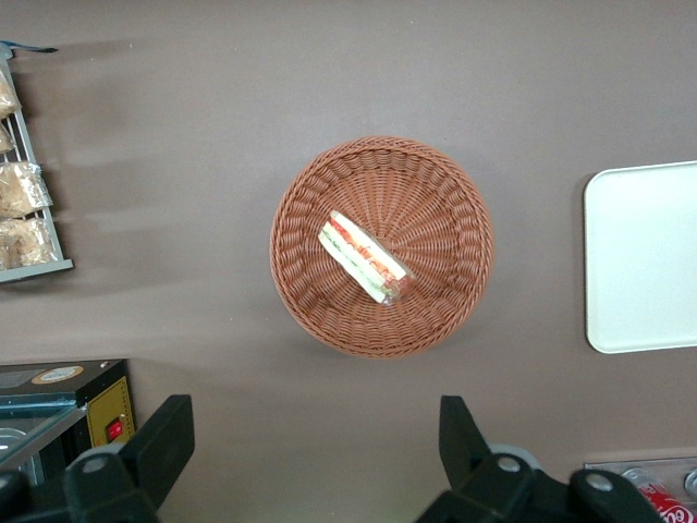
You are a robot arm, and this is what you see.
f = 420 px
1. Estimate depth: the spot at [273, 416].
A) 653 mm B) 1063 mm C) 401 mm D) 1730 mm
A) 653 mm
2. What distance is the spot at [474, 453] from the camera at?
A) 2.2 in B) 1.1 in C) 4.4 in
C) 4.4 in
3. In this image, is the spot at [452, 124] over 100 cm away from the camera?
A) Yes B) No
B) No
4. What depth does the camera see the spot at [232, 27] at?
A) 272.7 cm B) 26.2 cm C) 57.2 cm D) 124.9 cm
C) 57.2 cm
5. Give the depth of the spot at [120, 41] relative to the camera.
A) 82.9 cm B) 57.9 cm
B) 57.9 cm
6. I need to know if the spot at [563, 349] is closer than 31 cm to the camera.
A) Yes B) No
B) No
